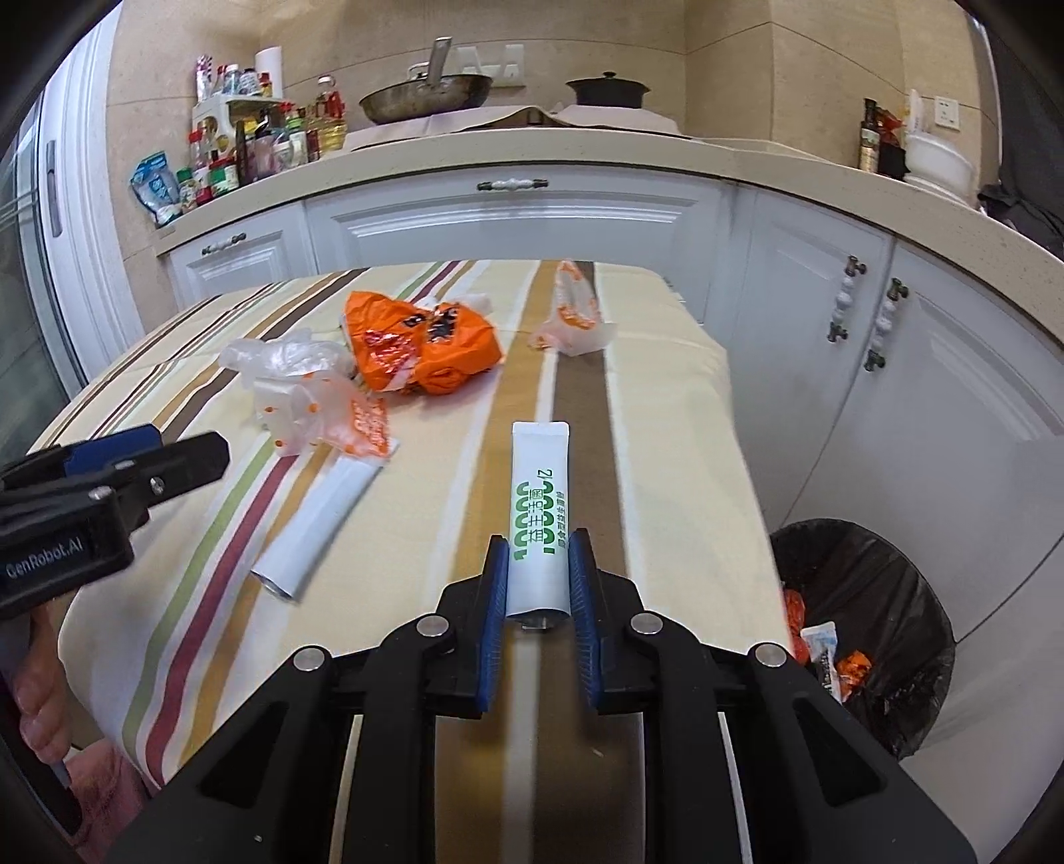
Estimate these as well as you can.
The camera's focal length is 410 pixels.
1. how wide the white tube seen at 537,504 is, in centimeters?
1.9 cm.
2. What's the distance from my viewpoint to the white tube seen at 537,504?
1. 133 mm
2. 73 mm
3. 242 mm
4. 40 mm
1
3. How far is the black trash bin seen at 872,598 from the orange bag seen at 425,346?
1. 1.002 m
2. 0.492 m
2
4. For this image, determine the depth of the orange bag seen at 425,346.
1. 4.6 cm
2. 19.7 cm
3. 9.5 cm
2
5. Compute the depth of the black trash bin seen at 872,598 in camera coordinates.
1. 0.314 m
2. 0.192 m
1
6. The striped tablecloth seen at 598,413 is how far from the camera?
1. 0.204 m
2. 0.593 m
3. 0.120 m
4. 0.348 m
1
